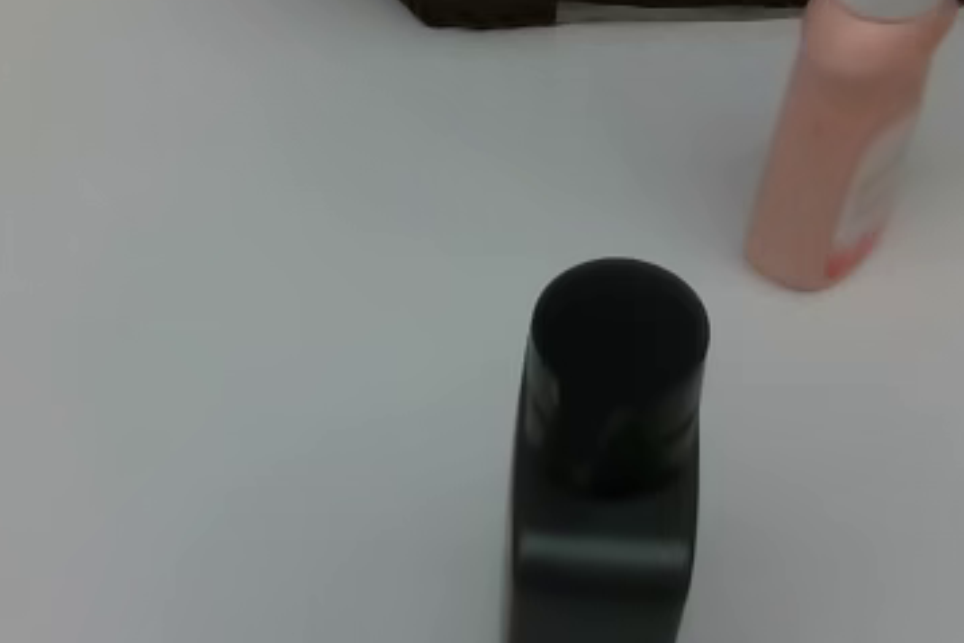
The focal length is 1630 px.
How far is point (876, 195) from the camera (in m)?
0.442
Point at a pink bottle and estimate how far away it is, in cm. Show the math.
Position in the image: (854, 104)
Edge pixels: (789, 77), (917, 120)
Size in pixels = sqrt((917 - 789)^2 + (120 - 77)^2) = 135 px
True size: about 3.3 cm
Distance = focal length * true size / size in pixels = 1630 * 3.3 / 135 = 39.8 cm
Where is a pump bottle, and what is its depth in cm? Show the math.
Position in the image: (603, 525)
Edge pixels: (511, 516), (694, 527)
Size in pixels = sqrt((694 - 511)^2 + (527 - 516)^2) = 183 px
True size: about 3.3 cm
Distance = focal length * true size / size in pixels = 1630 * 3.3 / 183 = 29.4 cm
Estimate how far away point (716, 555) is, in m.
0.417
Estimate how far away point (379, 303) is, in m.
0.468
